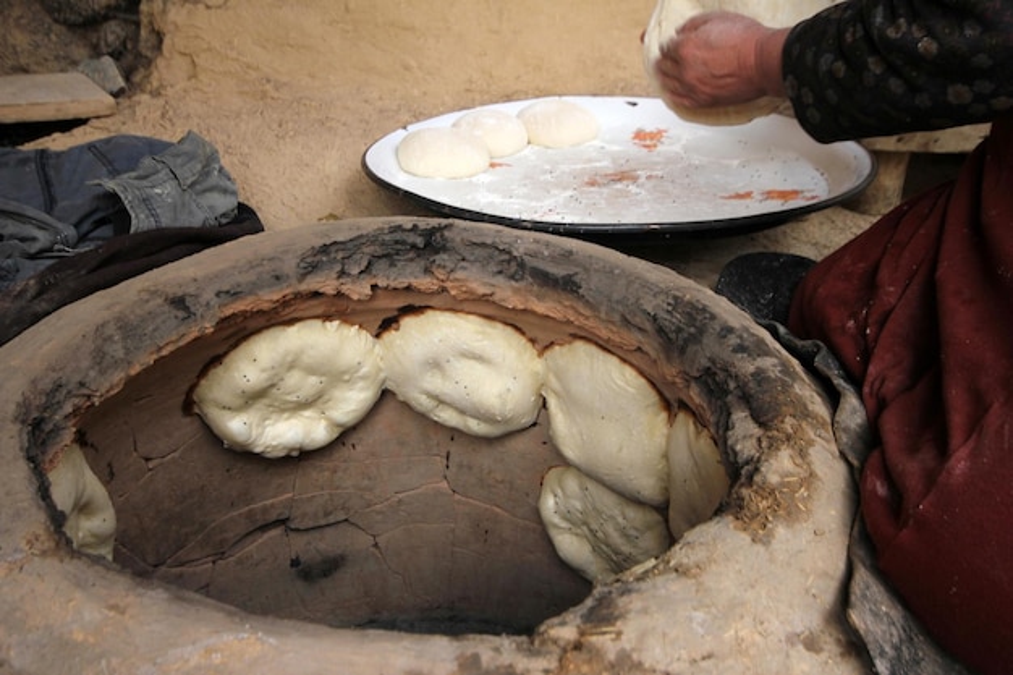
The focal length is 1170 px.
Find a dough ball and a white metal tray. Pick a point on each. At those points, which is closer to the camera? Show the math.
Dough ball: at (292, 387), depth ≈ 98.9 cm
White metal tray: at (640, 175), depth ≈ 146.1 cm
Compare the depths: 98.9 < 146.1
Closer: dough ball
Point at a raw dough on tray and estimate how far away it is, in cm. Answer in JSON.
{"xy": [442, 152], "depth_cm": 140.7}
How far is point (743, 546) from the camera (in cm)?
75.2
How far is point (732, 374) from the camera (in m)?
0.847
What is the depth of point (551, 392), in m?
0.996
